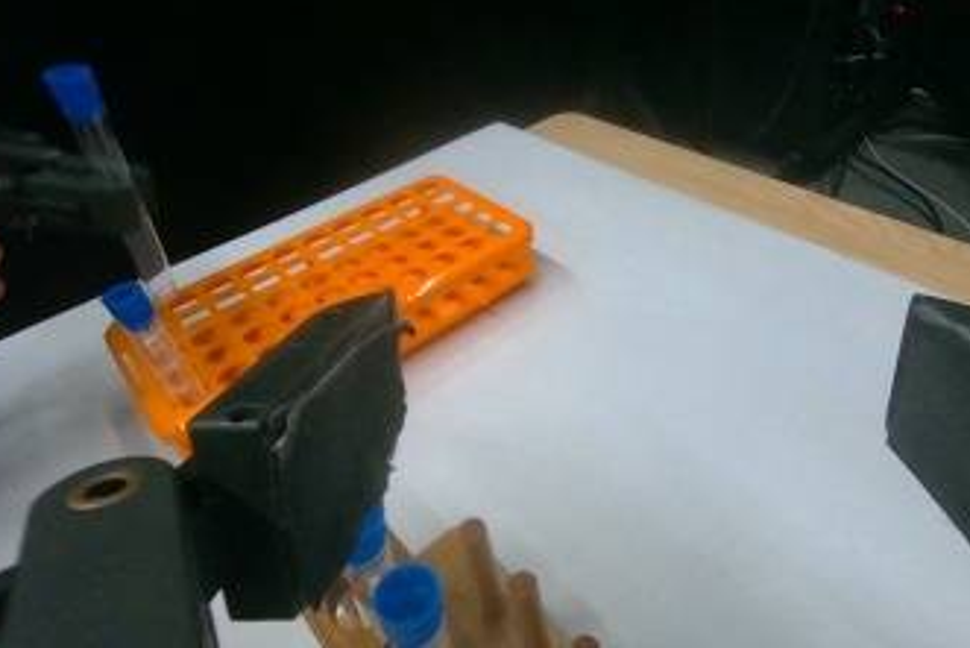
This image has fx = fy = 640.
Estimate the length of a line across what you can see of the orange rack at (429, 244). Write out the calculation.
True size ≈ 24.0 cm
Edges: (134, 395), (516, 216)
Size in the image = √((516 − 134)² + (395 − 216)²) = 422 px
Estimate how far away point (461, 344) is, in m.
0.41
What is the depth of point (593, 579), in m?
0.28
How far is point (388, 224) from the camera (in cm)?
45.0
